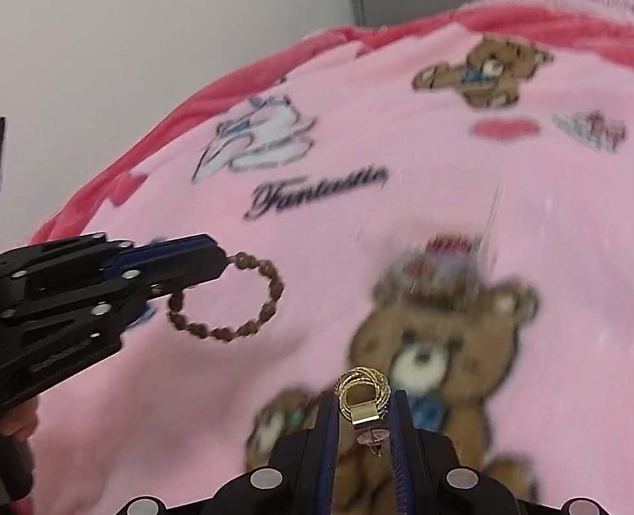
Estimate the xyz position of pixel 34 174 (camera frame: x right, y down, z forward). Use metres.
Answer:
(-0.653, -0.209, 0.746)

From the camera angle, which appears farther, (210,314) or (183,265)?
(210,314)

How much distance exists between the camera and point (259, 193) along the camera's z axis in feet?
1.556

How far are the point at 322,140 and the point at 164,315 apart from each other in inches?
11.50

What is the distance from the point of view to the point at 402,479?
2.98 inches

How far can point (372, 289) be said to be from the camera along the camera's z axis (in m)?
0.329

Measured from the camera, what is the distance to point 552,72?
479 mm

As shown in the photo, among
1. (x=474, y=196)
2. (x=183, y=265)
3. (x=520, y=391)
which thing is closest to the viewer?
(x=183, y=265)

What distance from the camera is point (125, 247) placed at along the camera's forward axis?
0.196m

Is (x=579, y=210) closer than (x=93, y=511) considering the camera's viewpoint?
No

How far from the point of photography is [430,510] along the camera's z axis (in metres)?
0.065

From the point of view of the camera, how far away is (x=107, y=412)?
319mm

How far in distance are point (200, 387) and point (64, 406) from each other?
0.595 feet

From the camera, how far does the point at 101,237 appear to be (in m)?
0.204

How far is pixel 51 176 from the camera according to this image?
30.58 inches

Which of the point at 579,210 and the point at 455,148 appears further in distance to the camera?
the point at 455,148

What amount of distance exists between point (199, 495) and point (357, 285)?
210 mm

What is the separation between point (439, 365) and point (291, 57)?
775 millimetres

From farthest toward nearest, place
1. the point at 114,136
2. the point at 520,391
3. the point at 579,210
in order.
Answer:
1. the point at 114,136
2. the point at 579,210
3. the point at 520,391

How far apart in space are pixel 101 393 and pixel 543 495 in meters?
0.379

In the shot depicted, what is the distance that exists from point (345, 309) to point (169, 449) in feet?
0.598

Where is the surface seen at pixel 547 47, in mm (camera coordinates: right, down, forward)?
(353, -354, 507)

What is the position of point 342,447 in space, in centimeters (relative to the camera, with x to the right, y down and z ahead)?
(1.5, 12.0, 23.5)
